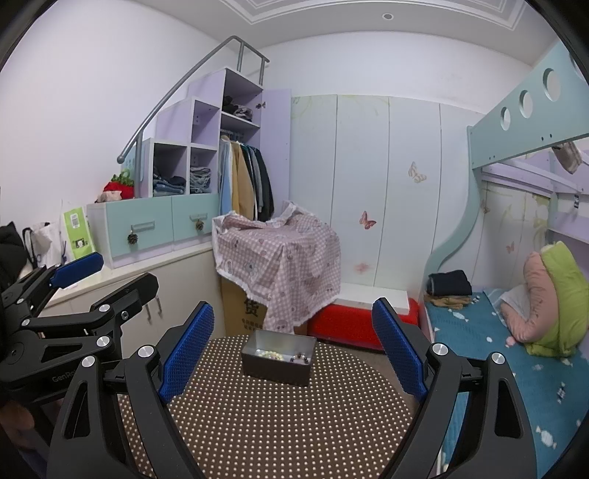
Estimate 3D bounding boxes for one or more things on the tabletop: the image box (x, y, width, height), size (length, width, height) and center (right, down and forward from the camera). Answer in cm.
- gray storage box: [241, 330, 75, 56]; [15.0, 10.2, 6.4]; [-3.4, 25.6, 44.5] cm

